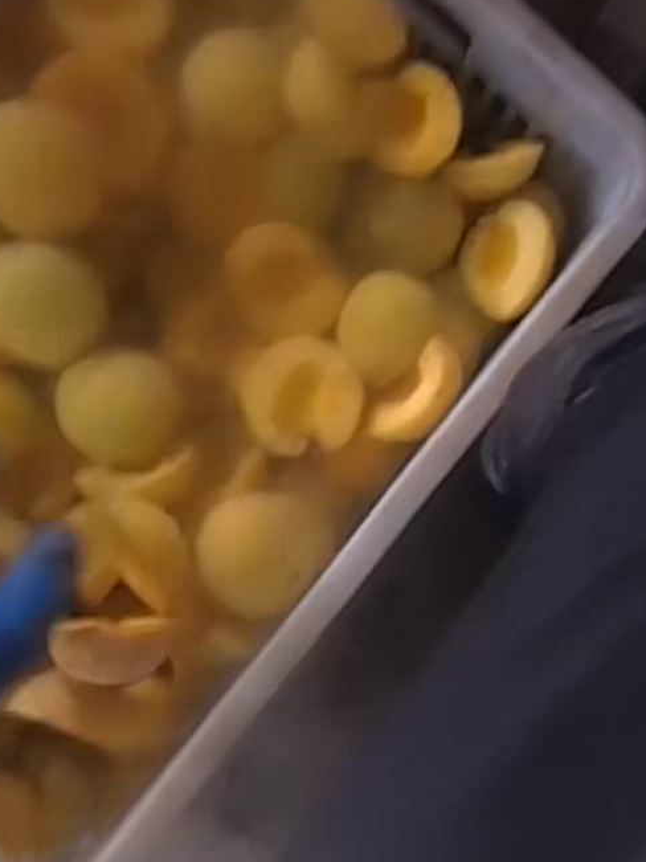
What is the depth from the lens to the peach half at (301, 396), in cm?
51.1
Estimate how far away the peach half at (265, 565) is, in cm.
49.2
